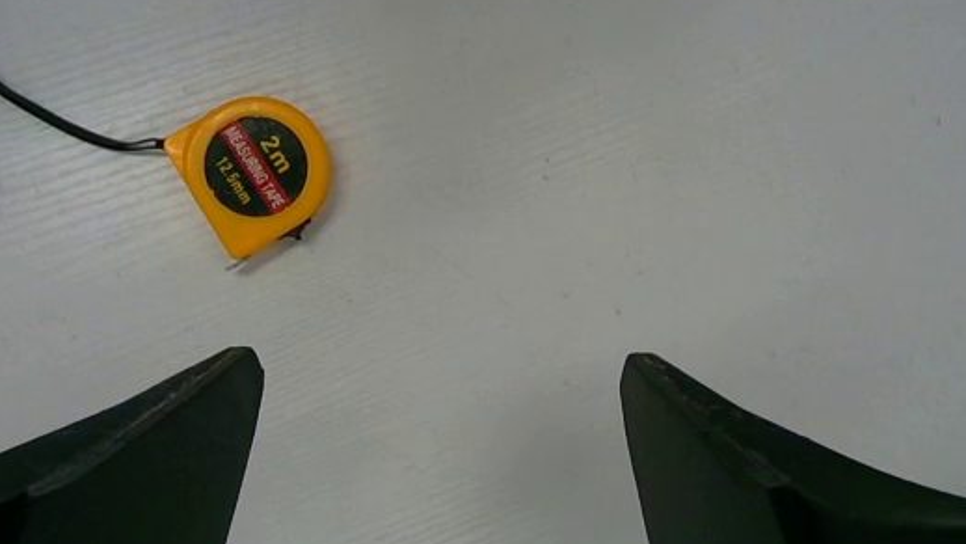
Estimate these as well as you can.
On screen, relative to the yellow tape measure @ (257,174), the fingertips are lower.
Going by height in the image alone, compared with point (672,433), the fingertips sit higher.
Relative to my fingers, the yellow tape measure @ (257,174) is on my left.
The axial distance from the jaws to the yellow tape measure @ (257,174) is 0.13 m.
